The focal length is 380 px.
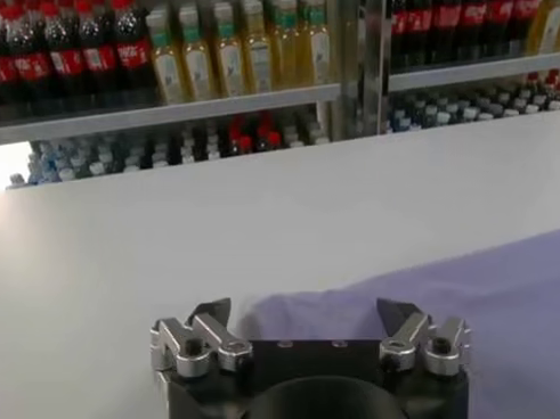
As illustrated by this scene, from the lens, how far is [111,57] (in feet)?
2.75

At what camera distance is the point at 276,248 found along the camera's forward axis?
0.950 feet

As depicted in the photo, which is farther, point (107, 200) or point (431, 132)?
point (431, 132)

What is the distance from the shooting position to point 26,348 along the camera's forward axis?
22.7 cm

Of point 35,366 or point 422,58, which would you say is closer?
point 35,366

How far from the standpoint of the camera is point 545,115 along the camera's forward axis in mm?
461

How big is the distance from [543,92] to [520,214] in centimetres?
112.5

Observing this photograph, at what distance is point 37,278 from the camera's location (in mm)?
282

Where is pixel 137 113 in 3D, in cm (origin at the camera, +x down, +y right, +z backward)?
(-22.5, -33.3, -88.1)

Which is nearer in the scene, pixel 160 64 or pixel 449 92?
pixel 160 64

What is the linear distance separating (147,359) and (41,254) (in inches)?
6.19

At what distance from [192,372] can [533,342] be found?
18.6 cm

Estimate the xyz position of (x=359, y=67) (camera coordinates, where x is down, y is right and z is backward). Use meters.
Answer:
(-0.320, 0.181, -0.843)

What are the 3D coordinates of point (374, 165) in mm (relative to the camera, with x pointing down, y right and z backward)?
(-45, 98, -387)

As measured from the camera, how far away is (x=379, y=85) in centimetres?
84.4

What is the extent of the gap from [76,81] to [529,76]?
1351 mm

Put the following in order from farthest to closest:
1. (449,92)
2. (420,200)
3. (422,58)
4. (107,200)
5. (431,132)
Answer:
(449,92), (422,58), (431,132), (107,200), (420,200)

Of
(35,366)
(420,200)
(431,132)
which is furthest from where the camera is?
(431,132)

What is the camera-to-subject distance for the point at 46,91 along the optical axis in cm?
84.9

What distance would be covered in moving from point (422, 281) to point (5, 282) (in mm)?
303

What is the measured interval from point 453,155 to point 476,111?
839mm

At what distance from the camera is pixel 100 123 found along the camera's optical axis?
0.88 metres

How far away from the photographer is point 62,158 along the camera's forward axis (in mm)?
1033
